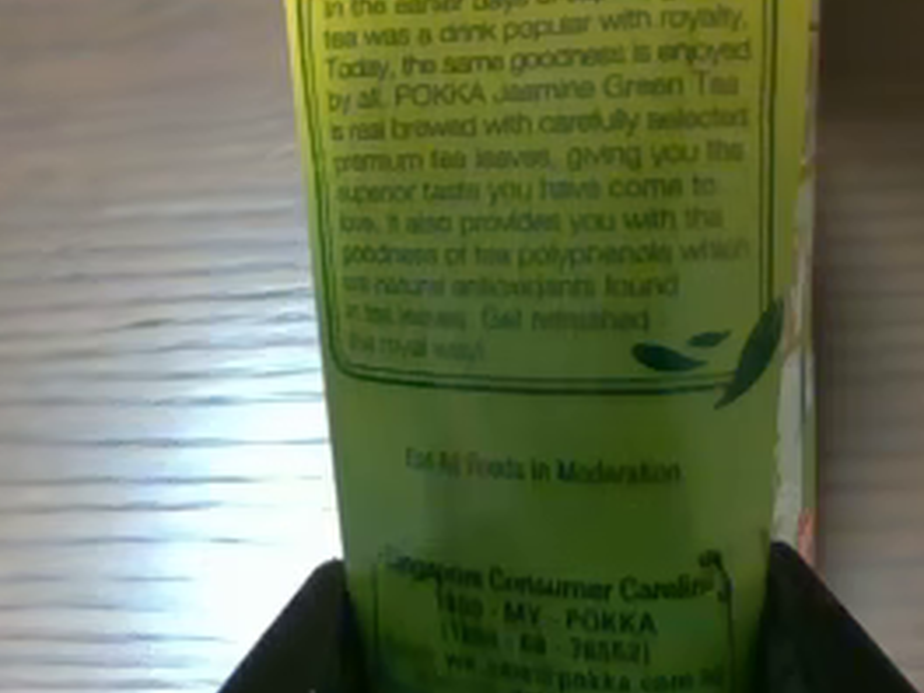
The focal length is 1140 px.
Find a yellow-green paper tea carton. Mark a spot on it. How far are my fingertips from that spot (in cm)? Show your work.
Where the fingertips would meet: pixel (533, 653), depth: about 9.5 cm
Yellow-green paper tea carton: pixel (547, 138), depth: about 7.5 cm
Forward = object depth - fingertip depth = 7.5 - 9.5 = -2.0 cm
Right of the fingertips: about 0.1 cm
Down from the fingertips: about -4.1 cm
Total distance = sqrt(forward^2 + right^2 + down^2) = sqrt((-2.0)^2 + 0.1^2 + (-4.1)^2) = 4.6 cm
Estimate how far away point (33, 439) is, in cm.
16.6
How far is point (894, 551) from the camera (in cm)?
15.9
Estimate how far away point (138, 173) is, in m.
0.157
